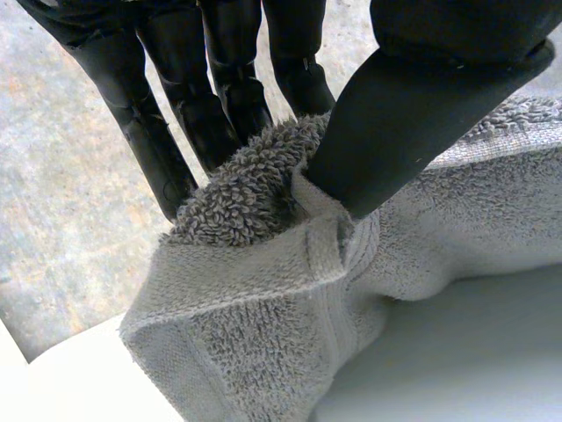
(1) What distance separates point <12, 100> from the camera?
[a] 54 cm [b] 14 cm [c] 28 cm
Solution: a
(2) Estimate the true distance between point <103, 396> and point <12, 100>.
[a] 47 cm [b] 97 cm
Solution: a
(3) Estimate how far from the lens point <79, 215> is.
[a] 31 cm [b] 58 cm [c] 110 cm [d] 16 cm
Solution: b
(4) Which of these two is further from the camera: point <348, 61>, point <65, 120>?
[a] point <65, 120> [b] point <348, 61>
Solution: b
